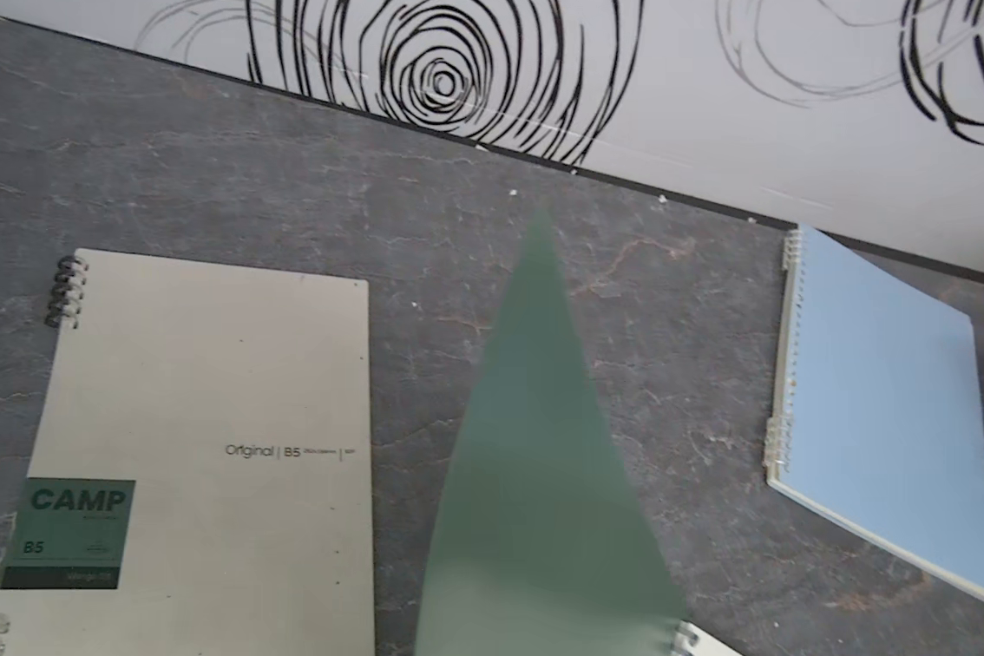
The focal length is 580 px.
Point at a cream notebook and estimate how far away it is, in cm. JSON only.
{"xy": [213, 475], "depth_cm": 33.0}
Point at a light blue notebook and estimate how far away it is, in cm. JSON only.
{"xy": [882, 404], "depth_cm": 47.1}
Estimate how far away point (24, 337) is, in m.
0.345
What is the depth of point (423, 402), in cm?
38.6
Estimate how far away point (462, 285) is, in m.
0.434
